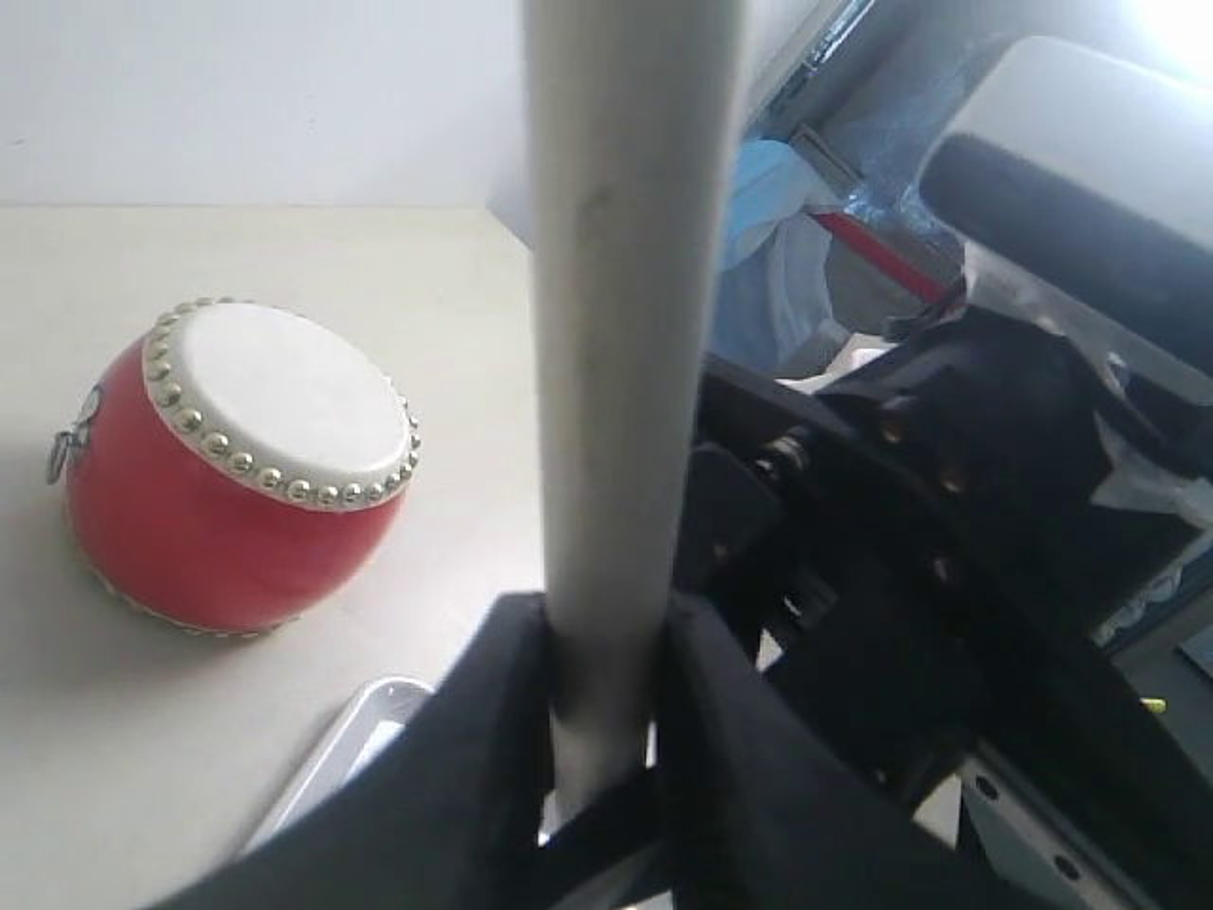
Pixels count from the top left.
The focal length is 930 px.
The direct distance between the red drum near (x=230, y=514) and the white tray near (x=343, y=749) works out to 123 mm.
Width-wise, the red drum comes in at 132 mm.
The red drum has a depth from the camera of 362 mm.
